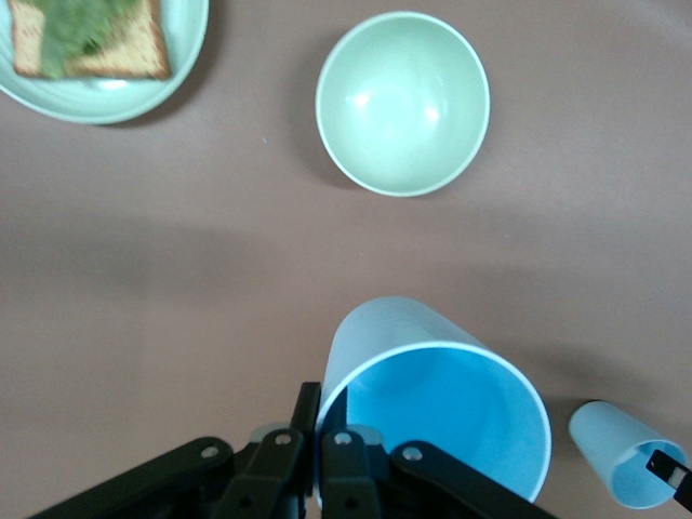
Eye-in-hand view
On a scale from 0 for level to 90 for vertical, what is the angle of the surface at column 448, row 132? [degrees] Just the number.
49

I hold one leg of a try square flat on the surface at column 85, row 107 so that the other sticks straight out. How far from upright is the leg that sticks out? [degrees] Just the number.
32

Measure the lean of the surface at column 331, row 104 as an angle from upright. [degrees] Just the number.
33

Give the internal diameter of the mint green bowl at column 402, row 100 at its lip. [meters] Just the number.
0.126

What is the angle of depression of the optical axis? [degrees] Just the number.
76

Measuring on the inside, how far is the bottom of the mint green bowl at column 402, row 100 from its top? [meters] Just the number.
0.042

